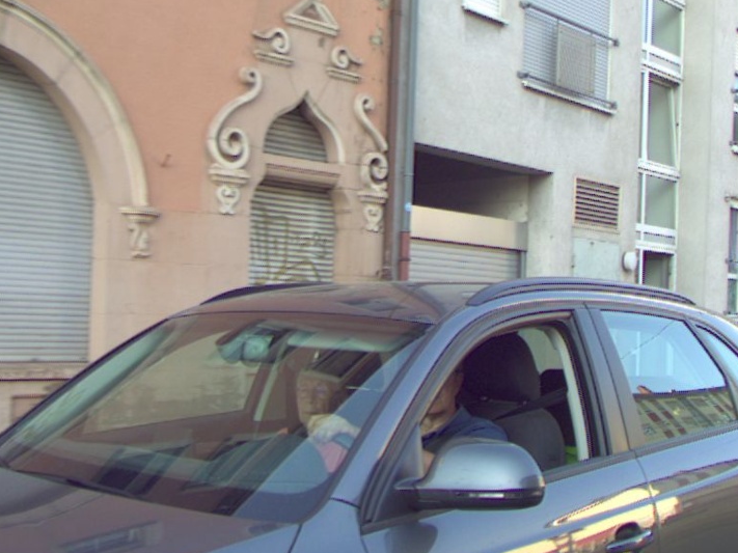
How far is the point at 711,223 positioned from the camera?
1719cm

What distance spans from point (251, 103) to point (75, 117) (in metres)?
1.84

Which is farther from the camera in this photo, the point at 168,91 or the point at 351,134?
the point at 351,134

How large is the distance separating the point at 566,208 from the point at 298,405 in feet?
34.4

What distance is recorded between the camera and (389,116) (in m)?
11.1

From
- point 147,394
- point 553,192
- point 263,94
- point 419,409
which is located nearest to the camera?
point 147,394

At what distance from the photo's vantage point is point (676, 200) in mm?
17587

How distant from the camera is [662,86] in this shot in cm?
1778

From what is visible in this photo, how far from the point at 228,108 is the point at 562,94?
224 inches

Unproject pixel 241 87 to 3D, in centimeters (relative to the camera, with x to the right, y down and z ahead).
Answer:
(-122, -171, 964)

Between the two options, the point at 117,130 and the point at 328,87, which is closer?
the point at 117,130

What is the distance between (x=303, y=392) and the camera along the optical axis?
13.0 ft

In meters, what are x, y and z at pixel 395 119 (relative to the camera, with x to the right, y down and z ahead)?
(0.25, -1.59, 11.05)

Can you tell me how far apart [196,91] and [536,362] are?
21.9 ft

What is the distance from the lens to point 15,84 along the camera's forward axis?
8.28m

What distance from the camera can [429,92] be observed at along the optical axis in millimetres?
11597

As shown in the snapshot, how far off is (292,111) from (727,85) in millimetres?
9614

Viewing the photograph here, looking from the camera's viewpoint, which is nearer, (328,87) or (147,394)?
(147,394)

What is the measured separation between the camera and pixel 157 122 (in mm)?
8969

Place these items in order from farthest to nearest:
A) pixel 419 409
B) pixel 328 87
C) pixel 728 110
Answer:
pixel 728 110 → pixel 328 87 → pixel 419 409

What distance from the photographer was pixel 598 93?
47.5 ft

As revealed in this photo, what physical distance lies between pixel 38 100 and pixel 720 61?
40.2 feet

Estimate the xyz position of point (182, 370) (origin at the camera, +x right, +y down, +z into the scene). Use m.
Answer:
(-0.63, 0.30, 3.36)
